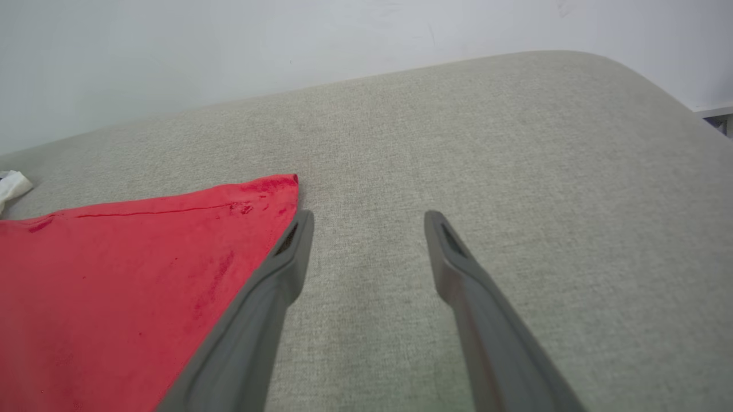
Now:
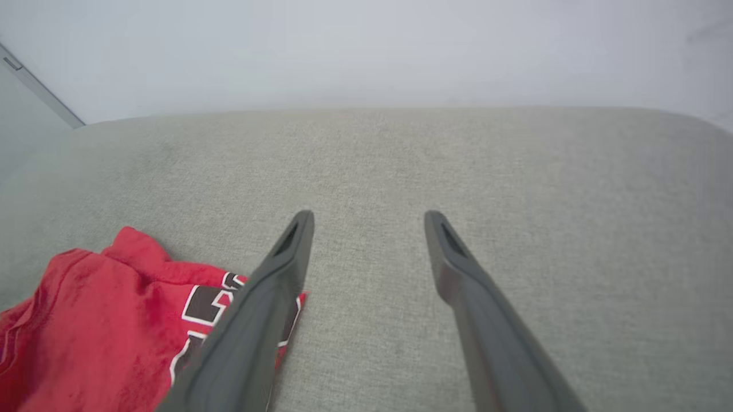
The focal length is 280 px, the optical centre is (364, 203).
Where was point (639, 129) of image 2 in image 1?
[525, 65]
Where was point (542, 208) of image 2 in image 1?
[430, 160]
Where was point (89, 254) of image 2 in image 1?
out of view
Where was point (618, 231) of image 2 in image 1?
[516, 168]
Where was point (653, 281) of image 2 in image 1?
[566, 215]
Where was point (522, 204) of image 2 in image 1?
[407, 161]
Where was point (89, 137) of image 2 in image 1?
out of view
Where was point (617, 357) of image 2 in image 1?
[541, 321]
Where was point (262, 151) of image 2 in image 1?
[102, 166]
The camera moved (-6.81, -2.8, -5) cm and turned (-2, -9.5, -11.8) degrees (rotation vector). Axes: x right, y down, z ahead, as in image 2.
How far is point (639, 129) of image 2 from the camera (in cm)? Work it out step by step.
Match in image 1: (525, 65)
Lens distortion: too large to triangulate
Depth by eye ≈ 29.5 cm
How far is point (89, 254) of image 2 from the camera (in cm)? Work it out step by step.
Match in image 1: out of view, so can't triangulate
Depth by eye ≈ 22.8 cm
